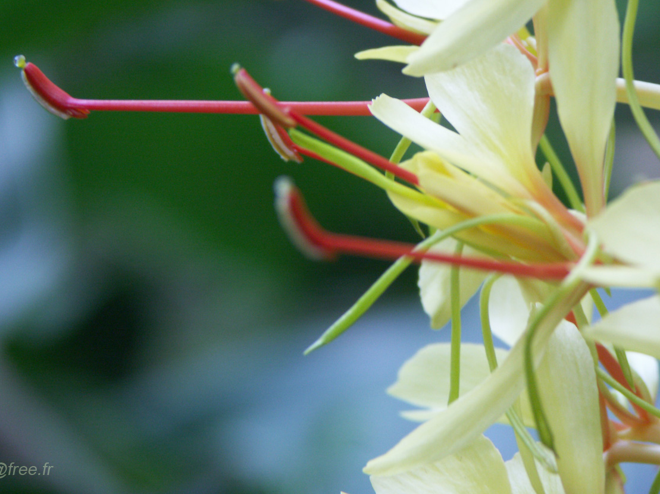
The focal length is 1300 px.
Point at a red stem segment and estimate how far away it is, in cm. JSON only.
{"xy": [227, 108], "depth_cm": 15.5}
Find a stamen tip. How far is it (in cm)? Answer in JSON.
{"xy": [293, 219], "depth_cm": 13.2}
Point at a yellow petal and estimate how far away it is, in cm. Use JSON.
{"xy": [584, 61], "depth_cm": 13.9}
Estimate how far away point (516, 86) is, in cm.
15.0
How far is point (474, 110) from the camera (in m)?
0.153
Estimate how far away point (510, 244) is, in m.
0.151
